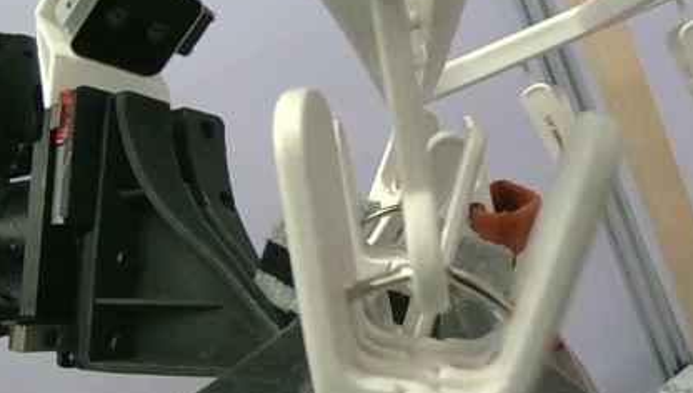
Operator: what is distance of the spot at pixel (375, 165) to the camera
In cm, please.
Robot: About 74.6 cm.
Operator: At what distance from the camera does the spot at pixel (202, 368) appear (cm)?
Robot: It's about 24.0 cm away.
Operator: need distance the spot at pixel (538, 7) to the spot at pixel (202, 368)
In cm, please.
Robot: My estimate is 68.3 cm.
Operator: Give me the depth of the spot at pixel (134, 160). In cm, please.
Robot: Its depth is about 25.5 cm.
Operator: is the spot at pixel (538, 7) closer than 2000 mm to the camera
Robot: yes
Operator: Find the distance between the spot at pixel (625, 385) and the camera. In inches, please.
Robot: Looks like 33.2 in.
